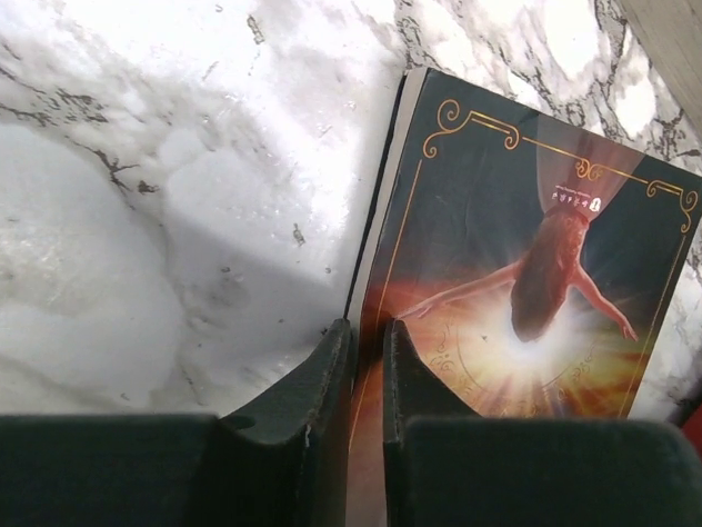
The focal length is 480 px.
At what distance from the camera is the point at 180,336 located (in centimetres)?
13.6

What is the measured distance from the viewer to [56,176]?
0.379ft

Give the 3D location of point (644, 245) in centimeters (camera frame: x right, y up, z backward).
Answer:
(11.3, 0.7, -17.5)

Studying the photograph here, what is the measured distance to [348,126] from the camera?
13.6 cm

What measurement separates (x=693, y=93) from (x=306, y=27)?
0.488ft

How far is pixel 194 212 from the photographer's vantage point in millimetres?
128

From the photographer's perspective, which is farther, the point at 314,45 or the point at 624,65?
the point at 624,65

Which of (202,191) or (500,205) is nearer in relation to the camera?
(202,191)

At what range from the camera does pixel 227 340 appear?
141 mm

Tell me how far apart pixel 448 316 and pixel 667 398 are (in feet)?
0.529

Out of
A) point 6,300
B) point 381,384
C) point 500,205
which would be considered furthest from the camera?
point 500,205

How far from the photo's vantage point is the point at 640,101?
0.564 feet

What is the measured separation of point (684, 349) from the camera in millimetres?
227

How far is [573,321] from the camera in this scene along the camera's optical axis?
0.173m

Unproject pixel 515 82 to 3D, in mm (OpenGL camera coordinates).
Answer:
(53, 58, -151)

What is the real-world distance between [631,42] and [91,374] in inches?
7.94

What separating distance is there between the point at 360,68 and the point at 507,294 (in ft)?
0.283

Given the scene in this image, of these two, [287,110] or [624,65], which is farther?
[624,65]

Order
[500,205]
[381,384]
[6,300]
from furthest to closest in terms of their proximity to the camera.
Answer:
[500,205]
[6,300]
[381,384]

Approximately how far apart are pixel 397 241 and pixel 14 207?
0.308 feet

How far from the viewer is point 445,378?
6.36 inches

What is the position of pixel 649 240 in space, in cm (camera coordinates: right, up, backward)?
(11.5, 0.9, -17.6)

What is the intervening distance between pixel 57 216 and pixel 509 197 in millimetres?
124
